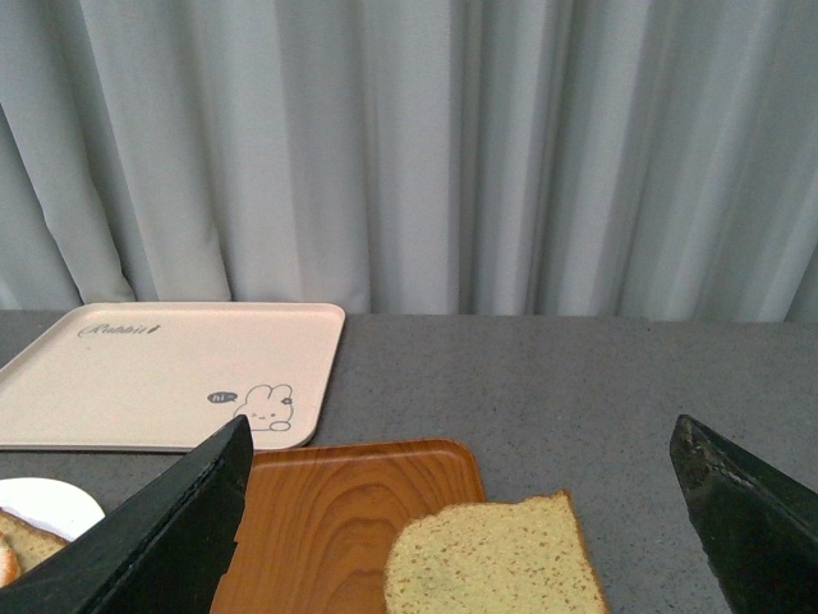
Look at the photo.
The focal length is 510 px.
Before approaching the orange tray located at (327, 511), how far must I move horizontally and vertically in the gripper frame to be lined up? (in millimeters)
You'd move 77 millimeters left and 285 millimeters down.
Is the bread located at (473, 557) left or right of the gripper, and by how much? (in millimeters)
Maybe 36 millimeters right.
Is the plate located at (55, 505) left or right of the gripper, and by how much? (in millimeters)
Maybe 290 millimeters left.
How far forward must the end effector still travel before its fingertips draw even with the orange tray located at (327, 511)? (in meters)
The orange tray located at (327, 511): 0.208 meters.
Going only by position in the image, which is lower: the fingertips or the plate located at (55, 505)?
The plate located at (55, 505) is lower in the image.
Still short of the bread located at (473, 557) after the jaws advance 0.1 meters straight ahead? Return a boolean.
True
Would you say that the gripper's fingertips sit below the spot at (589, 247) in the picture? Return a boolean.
True.
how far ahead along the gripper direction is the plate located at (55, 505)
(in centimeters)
19.3 centimeters or so.
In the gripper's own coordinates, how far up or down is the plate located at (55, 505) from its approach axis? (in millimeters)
Move the gripper 264 millimeters down.
